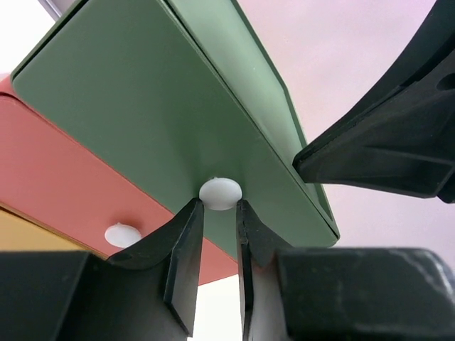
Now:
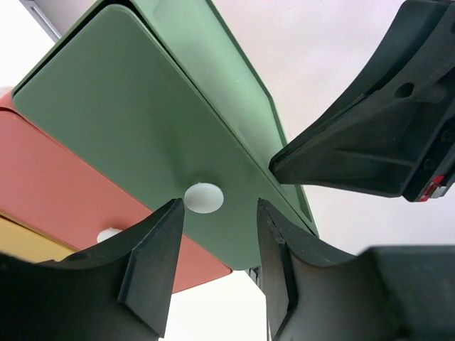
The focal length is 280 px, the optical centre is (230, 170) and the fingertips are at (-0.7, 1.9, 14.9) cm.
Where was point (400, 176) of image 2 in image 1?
[436, 175]
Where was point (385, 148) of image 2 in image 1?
[421, 145]
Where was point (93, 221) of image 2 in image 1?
[100, 216]
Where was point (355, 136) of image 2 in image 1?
[389, 131]
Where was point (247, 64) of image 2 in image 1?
[260, 48]
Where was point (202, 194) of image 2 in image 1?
[219, 190]
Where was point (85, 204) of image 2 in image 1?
[91, 197]
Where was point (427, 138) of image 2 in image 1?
out of view
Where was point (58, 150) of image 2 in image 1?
[62, 138]
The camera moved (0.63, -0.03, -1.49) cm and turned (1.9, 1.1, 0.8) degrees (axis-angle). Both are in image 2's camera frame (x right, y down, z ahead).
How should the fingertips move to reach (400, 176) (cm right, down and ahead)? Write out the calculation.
Same point in image 1: (436, 175)
Lens distortion: small
Without the rotation = (436, 175) rotated by (-1.9, -1.1, -0.8) degrees = (428, 181)
Shift in x = 428 − 400 = 28 px
Pixels from centre = 428 − 230 = 198 px
Depth = (focal length × move right − pixels from centre × move ahead) / shift = (280 × 0.63 − 198 × (-1.49)) / 28 = (176.4 − (-295.02)) / 28 = 471.42 / 28 = 16.8 cm
Right of the camera ≈ 10.4 cm
Down from the camera ≈ 0.3 cm
From the fingertips = (right, down, depth) − fingertips = (10.4, 0.3, 16.8) − (-0.7, 1.9, 14.9) = (11.1, -1.6, 1.9) cm
Would closing now pinch that exact spot? no
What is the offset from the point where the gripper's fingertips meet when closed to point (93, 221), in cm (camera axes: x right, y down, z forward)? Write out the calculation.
Same point in image 1: (100, 216)
Lens distortion: small
Without the rotation = (100, 216) rotated by (-1.9, -1.1, -0.8) degrees = (93, 228)
Shift in y = 228 − 221 = 7 px, too small to triangulate
Depth by eye ≈ 17.2 cm
Right of the camera = (x − centre x) × depth / focal length = (93 − 230) × 17.2 / 280 = -8.4 cm
Down from the camera = (y − centre y) × depth / focal length = (221 − 170) × 17.2 / 280 = 3.1 cm
From the fingertips = (right, down, depth) − fingertips = (-8.4, 3.1, 17.2) − (-0.7, 1.9, 14.9) = (-7.7, 1.2, 2.3) cm
Would closing now pinch that exact spot? no
